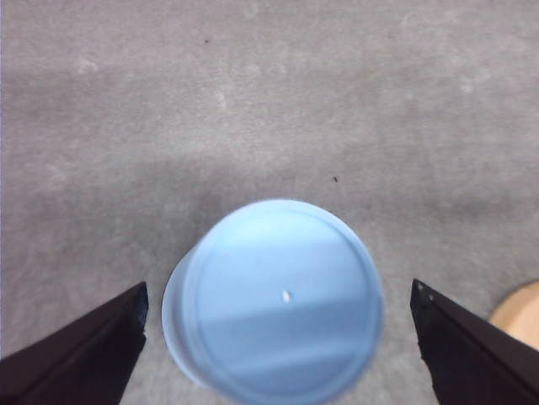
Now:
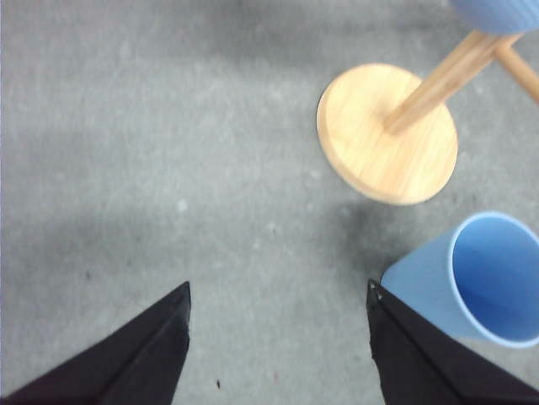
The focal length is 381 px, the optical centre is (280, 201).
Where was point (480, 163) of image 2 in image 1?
out of view
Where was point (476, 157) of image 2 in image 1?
out of view
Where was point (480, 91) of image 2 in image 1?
out of view
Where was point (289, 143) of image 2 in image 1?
out of view
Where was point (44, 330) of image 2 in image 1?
out of view
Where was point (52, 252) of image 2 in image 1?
out of view
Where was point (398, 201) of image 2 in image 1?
out of view
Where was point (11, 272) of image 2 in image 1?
out of view
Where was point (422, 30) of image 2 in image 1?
out of view
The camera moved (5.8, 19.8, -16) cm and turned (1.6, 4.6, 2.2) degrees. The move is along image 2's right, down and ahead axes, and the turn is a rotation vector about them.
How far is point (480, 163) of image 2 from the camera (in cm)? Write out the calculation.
Same point in image 1: out of view, so can't triangulate
Estimated depth ≈ 41.6 cm
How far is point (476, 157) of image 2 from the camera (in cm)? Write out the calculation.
Same point in image 1: out of view, so can't triangulate
Estimated depth ≈ 41.7 cm
